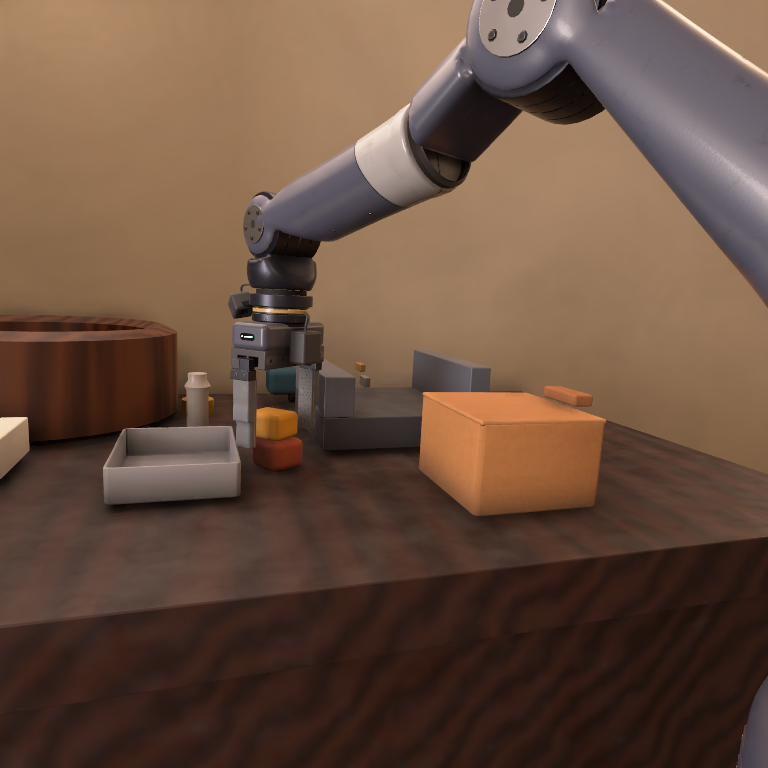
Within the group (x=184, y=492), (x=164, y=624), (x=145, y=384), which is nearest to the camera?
(x=164, y=624)

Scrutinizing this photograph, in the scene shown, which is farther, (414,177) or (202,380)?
(202,380)

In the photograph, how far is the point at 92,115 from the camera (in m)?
0.95

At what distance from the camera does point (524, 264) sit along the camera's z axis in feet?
4.07

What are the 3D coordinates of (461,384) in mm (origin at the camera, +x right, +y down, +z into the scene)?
(108, 1, 792)

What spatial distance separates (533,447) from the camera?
54.6 centimetres

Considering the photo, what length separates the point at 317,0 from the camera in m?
1.02

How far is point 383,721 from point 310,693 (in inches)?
2.99

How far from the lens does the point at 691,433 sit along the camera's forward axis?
4.817ft

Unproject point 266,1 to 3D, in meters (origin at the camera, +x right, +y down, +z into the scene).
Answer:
(-0.207, -0.673, 1.000)

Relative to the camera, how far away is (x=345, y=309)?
1135mm

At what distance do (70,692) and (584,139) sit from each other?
1.30 metres

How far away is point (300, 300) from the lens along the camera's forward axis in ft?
2.00

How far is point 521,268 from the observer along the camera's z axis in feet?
4.07

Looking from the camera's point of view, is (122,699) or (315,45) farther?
(315,45)

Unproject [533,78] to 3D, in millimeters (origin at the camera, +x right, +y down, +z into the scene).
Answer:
(92, -189, 351)

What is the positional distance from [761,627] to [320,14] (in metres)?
1.15

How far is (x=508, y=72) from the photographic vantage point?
1.178ft

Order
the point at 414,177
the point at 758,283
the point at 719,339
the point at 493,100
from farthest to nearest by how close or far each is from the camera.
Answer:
1. the point at 719,339
2. the point at 414,177
3. the point at 493,100
4. the point at 758,283

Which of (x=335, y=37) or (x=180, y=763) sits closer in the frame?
(x=180, y=763)

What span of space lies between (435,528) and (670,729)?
36.4 cm

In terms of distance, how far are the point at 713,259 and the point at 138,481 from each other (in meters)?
1.41

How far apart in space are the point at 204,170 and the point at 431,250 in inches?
18.06
